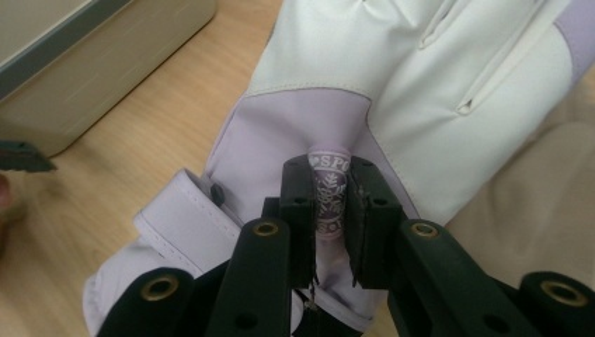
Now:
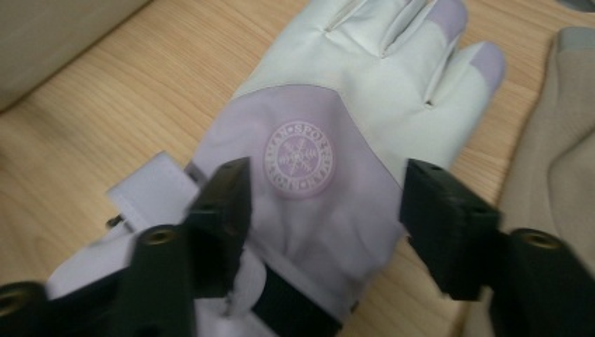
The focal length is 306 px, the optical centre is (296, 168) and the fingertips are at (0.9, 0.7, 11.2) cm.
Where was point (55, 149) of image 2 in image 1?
[103, 180]
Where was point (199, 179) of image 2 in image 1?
[227, 197]
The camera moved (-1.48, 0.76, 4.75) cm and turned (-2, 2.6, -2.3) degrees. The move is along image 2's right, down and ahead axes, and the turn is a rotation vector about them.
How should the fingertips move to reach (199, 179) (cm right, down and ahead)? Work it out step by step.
Same point in image 1: (227, 197)
Lens distortion: too large to triangulate
Depth: about 11.8 cm
Right of the camera = (x - centre x) * depth / focal length = (199 - 296) * 11.8 / 306 = -3.7 cm
Down from the camera = (y - centre y) * depth / focal length = (179 - 168) * 11.8 / 306 = 0.4 cm
From the fingertips = (right, down, depth) - fingertips = (-3.7, 0.4, 11.8) - (0.9, 0.7, 11.2) = (-4.6, -0.3, 0.6) cm
If I closed now, would that point be between the fingertips? maybe
